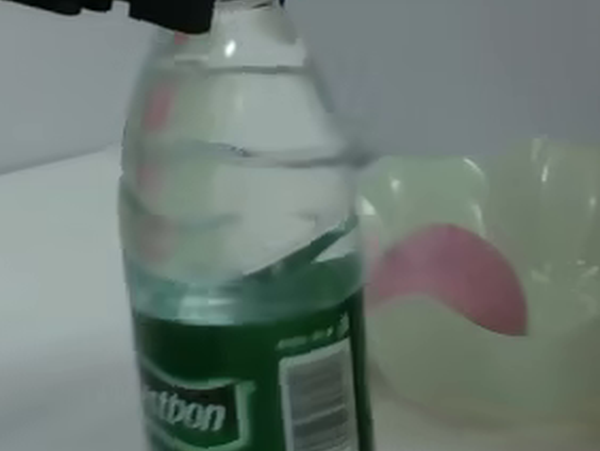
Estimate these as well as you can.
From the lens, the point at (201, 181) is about 30.1 centimeters away.
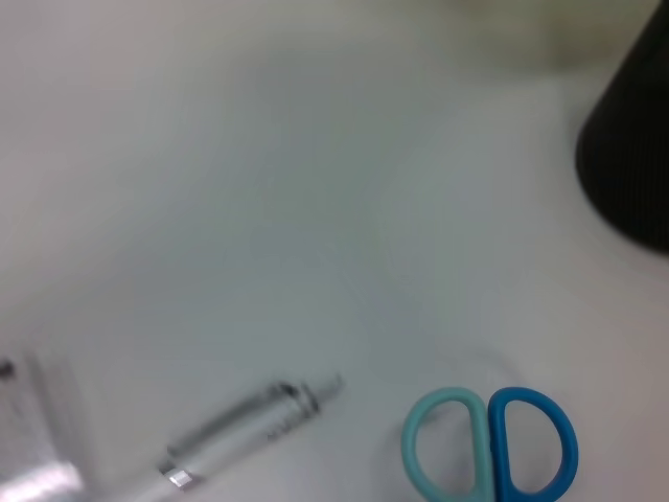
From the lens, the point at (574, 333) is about 23.6 centimeters away.
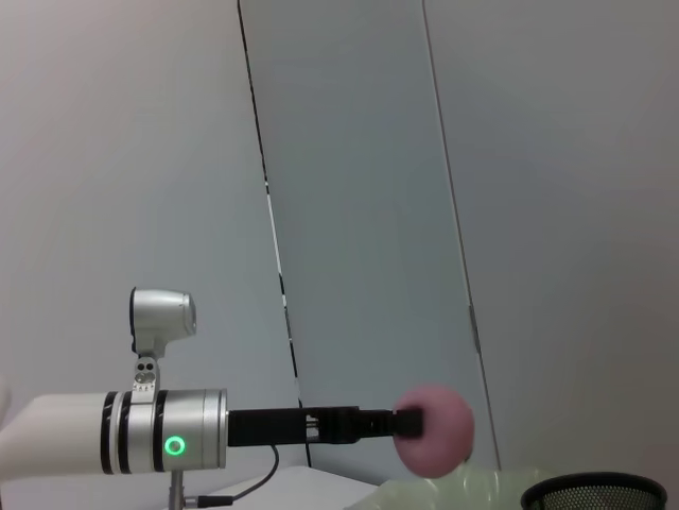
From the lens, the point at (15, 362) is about 77.0 centimeters away.
